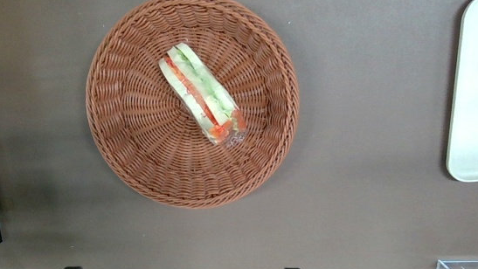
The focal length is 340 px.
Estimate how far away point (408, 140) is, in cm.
50.7
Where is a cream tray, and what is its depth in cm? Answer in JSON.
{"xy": [473, 90], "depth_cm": 47.5}
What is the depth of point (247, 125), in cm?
50.2
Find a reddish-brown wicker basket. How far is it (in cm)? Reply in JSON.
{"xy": [130, 125], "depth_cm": 52.0}
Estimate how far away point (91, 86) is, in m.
0.469
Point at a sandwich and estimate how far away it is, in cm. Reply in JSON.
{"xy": [202, 94], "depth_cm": 41.1}
